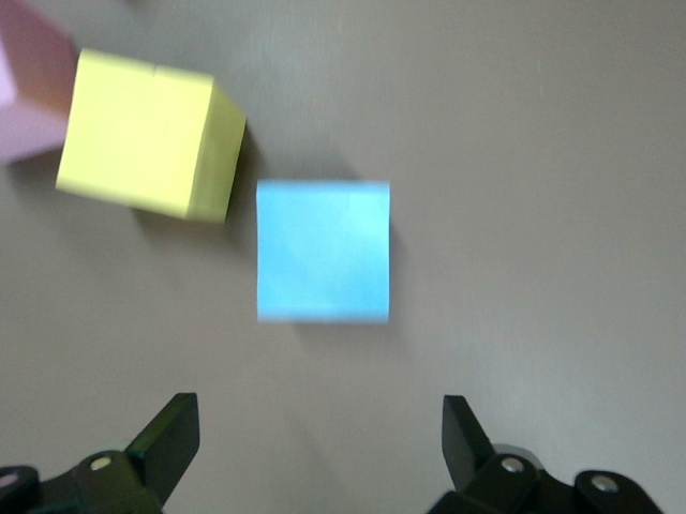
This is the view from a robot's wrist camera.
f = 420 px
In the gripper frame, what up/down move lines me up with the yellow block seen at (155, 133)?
Up 118 mm.
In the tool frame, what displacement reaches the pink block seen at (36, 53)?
Left 148 mm / up 164 mm / forward 61 mm.
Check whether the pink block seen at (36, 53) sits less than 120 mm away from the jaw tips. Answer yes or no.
No.
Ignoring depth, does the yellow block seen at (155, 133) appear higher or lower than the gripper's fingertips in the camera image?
Higher.
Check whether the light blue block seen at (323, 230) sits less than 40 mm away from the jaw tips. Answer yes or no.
No.
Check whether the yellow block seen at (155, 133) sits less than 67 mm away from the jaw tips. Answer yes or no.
No.
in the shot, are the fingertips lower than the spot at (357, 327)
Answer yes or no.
Yes.
